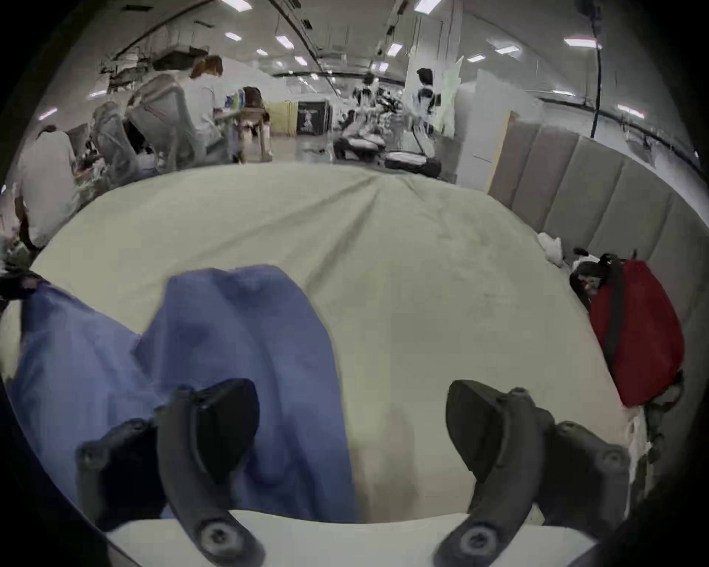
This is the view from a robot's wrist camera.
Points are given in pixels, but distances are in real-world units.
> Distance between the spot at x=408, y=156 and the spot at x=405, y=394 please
A string stretched from the spot at x=408, y=156 to the spot at x=405, y=394 would measure 272 cm.
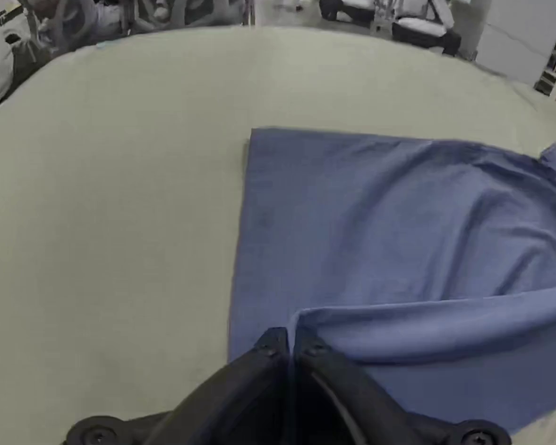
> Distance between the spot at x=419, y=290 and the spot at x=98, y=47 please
A string stretched from the spot at x=419, y=290 to the spot at x=98, y=47 would measure 101 cm.
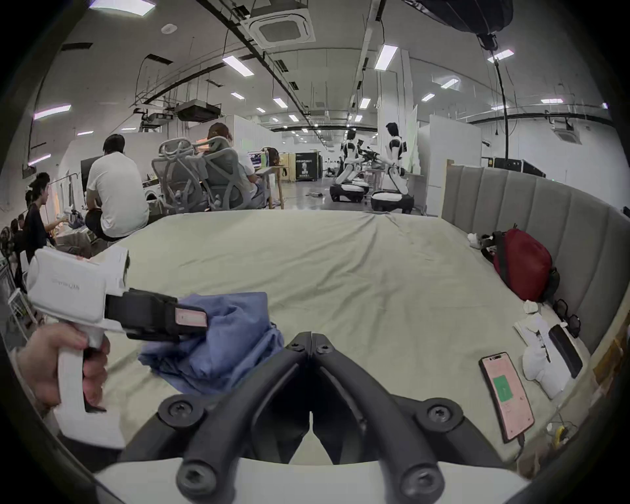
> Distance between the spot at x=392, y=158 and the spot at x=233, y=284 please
A string stretched from the spot at x=392, y=158 to the spot at x=233, y=284 would measure 291 cm.
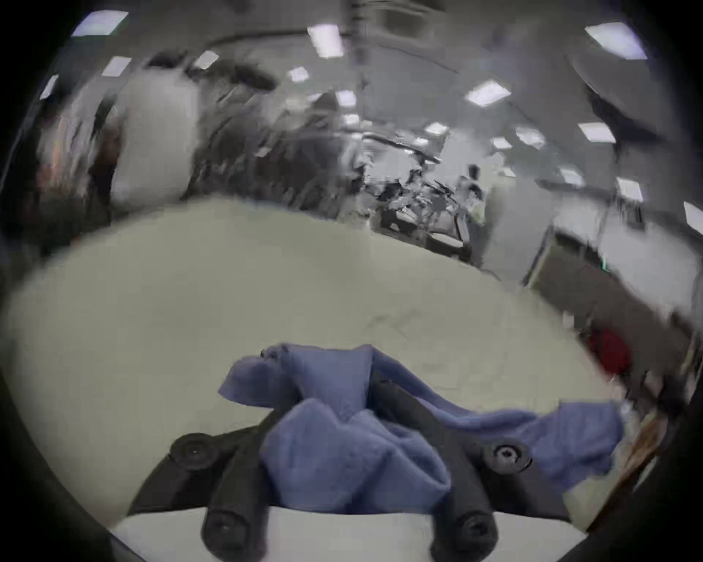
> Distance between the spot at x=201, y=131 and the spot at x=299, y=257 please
A string stretched from the spot at x=201, y=131 to the spot at x=299, y=257 would measure 129 cm.
